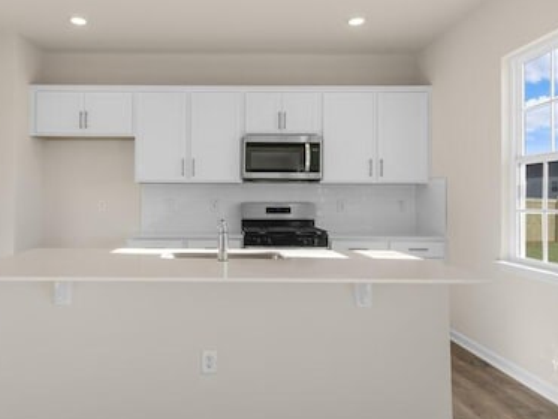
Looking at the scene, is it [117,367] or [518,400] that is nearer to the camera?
[117,367]

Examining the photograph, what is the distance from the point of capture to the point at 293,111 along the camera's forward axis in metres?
4.96

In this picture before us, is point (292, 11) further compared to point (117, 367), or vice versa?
point (292, 11)

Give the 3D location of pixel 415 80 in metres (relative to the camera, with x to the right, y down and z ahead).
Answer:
(1.31, -1.26, 5.43)

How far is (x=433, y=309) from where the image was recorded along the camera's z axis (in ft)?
8.33

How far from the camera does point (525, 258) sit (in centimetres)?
372

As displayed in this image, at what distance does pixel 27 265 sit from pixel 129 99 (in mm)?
2815

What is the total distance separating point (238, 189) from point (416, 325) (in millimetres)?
2971

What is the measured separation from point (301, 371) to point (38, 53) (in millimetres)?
4054

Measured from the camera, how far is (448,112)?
15.5 ft

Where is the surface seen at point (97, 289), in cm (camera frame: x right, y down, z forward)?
(-84, 37, 237)

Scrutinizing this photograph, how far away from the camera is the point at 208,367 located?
2.44 m

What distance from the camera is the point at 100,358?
238 cm

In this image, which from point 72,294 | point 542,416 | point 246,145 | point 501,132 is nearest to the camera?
point 72,294

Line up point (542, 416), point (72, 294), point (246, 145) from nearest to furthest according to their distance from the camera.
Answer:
point (72, 294) → point (542, 416) → point (246, 145)

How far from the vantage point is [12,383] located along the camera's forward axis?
7.63 ft

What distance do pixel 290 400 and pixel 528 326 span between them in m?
1.81

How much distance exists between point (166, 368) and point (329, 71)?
147 inches

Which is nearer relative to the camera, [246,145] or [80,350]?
[80,350]

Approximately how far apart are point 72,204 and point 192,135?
54.3 inches

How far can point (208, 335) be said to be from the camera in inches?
96.4

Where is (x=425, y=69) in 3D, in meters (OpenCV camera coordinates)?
(1.35, -1.31, 5.24)

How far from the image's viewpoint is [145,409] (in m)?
2.40
